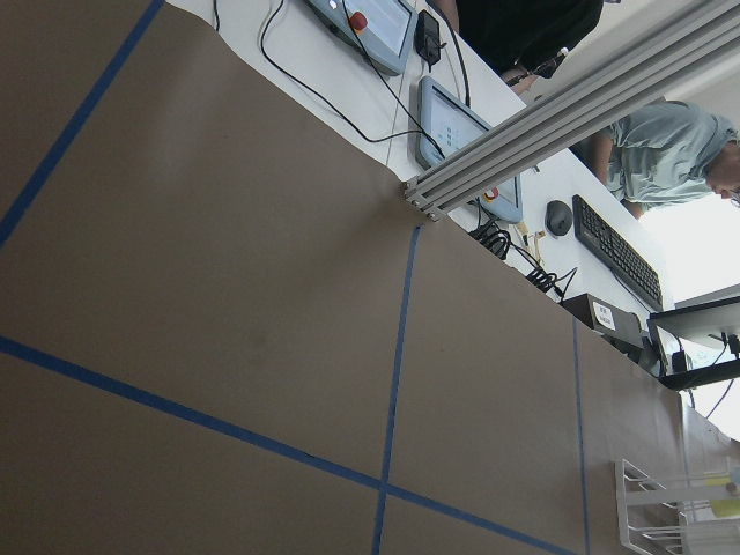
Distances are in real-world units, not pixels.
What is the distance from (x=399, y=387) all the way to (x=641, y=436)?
2.021ft

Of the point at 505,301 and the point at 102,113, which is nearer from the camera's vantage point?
the point at 102,113

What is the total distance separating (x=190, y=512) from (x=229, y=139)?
0.363m

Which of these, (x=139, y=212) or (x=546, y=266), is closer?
(x=139, y=212)

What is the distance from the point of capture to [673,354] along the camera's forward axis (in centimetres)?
148.7

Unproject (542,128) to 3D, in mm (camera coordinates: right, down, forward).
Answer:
(193, -170, 604)

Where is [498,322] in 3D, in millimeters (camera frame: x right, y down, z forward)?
(190, 61, 795)

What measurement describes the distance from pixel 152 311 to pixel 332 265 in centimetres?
21.5

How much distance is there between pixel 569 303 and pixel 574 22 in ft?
3.208

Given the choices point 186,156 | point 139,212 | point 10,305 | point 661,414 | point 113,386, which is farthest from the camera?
point 661,414

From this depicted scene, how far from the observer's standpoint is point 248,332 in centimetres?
50.5

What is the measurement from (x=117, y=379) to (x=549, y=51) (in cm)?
170.2

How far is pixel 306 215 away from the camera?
608mm

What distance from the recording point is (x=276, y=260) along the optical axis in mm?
557

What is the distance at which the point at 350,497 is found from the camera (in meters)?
0.520

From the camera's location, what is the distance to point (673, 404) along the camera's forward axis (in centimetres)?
113.4

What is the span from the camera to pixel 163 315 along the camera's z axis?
456 mm

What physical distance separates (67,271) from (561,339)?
0.746 metres

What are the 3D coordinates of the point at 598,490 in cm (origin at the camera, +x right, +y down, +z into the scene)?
(34.9, 32.2, 82.2)

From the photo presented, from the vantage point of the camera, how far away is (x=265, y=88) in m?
0.630

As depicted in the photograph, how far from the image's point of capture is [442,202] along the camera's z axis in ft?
2.392

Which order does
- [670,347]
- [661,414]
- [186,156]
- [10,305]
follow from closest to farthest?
[10,305] → [186,156] → [661,414] → [670,347]

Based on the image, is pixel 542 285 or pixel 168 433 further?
pixel 542 285
